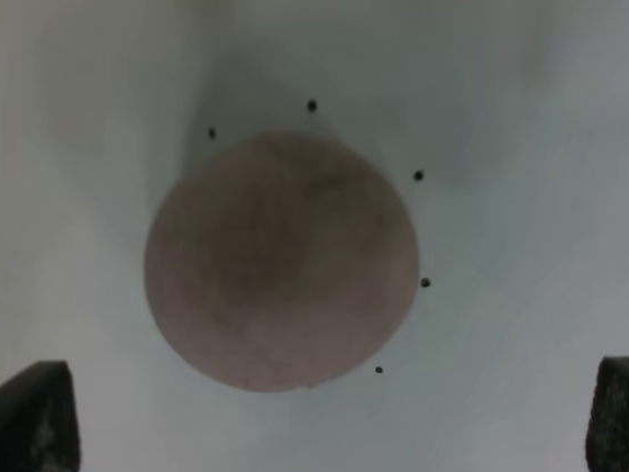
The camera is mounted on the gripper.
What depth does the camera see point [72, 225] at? 18.4 cm
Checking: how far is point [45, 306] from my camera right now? 18.8 cm
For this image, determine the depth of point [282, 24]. 16.5 cm
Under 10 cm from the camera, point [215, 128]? No
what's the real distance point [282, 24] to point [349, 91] 2.3 cm
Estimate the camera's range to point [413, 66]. 16.4 cm
